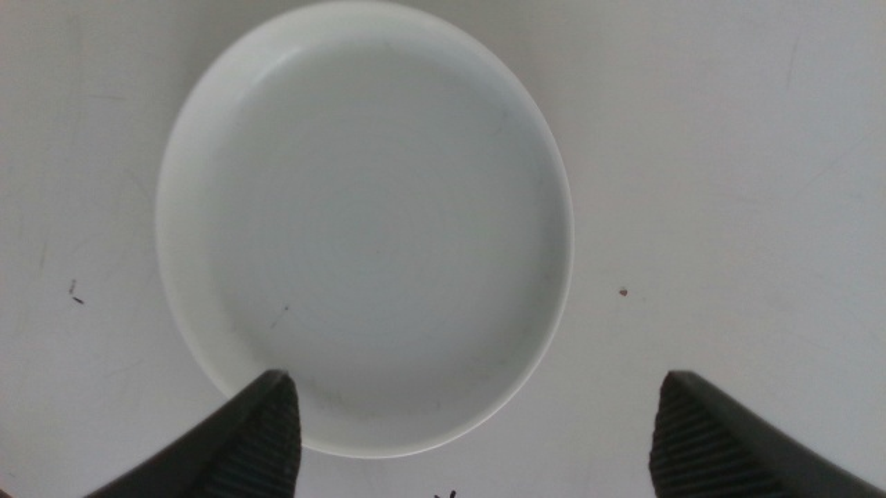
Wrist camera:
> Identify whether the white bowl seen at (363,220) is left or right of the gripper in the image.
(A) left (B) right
A
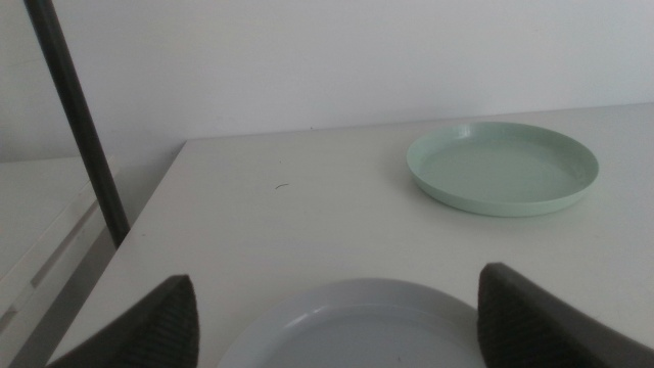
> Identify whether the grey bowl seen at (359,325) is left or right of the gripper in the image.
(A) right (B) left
A
